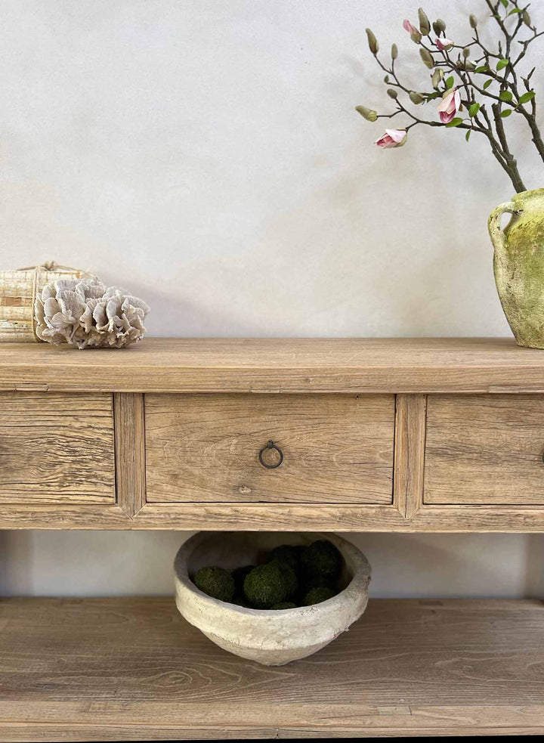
(1) How long is the white coral piece at its longest point?
Solution: It's about 0.20 metres long.
(2) If I drew a straight line from the vase handle at pixel (496, 223) to the table drawer at pixel (247, 426), how long would it be?
Solution: It's about 0.59 metres.
(3) Measure the straight-line distance from the white coral piece at pixel (88, 314) to the moss ball at pixel (266, 586).
Solution: roughly 0.61 metres
(4) What does the moss ball at pixel (266, 586) measure across?
Solution: About 0.09 metres, judging by the image.
(5) Actual length of the table drawer at pixel (247, 426), please.
Solution: I'd put the table drawer at pixel (247, 426) at 0.41 metres.
